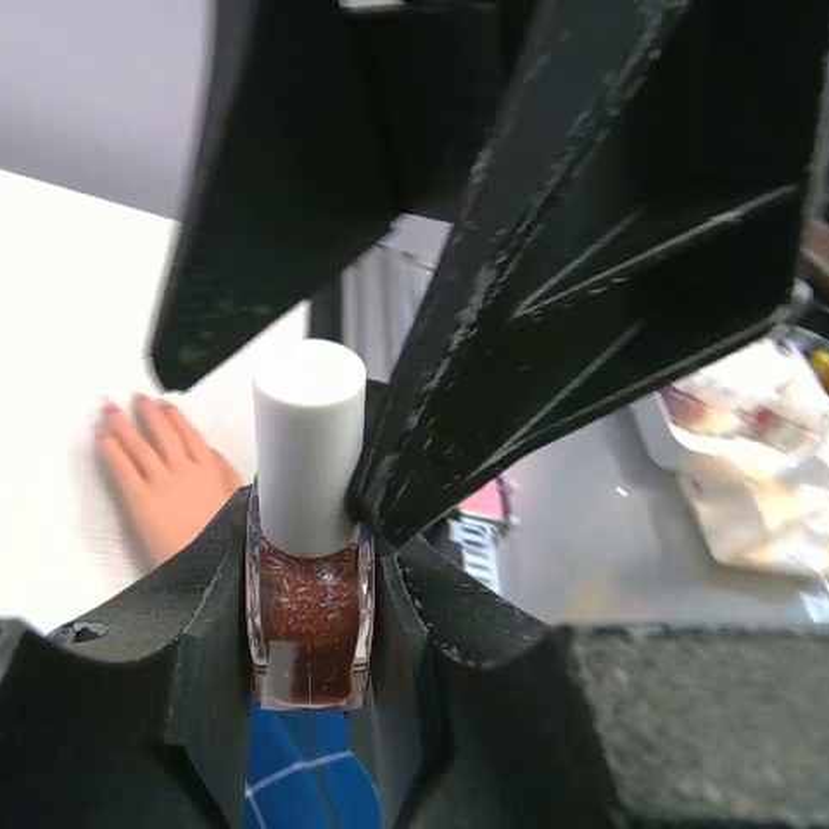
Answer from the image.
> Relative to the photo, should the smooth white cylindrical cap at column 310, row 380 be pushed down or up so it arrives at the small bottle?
Down.
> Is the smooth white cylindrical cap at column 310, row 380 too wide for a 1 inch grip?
No.
